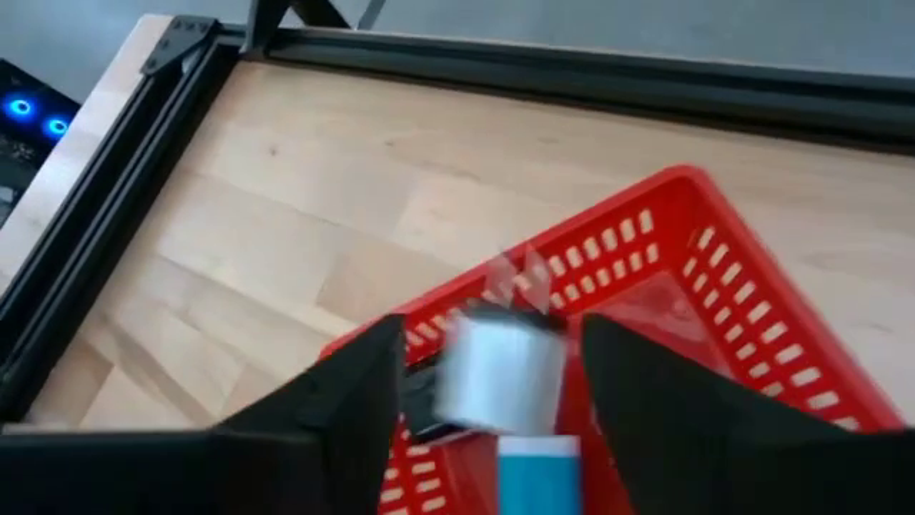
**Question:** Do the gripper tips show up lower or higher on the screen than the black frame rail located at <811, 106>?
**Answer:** lower

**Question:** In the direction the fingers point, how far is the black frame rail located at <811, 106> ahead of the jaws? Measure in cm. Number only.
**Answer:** 9.8

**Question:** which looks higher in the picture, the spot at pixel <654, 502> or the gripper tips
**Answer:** the gripper tips

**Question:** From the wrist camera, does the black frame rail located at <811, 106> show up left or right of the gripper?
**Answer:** right

